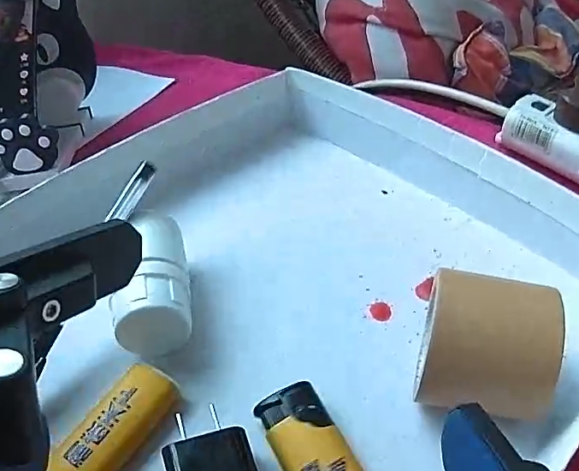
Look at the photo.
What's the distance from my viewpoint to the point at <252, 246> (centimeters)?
26.6 centimeters
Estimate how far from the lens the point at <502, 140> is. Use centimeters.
32.3 centimeters
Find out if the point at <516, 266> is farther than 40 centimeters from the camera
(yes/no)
No
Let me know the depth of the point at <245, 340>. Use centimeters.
22.1 centimeters
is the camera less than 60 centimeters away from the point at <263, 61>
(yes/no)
No
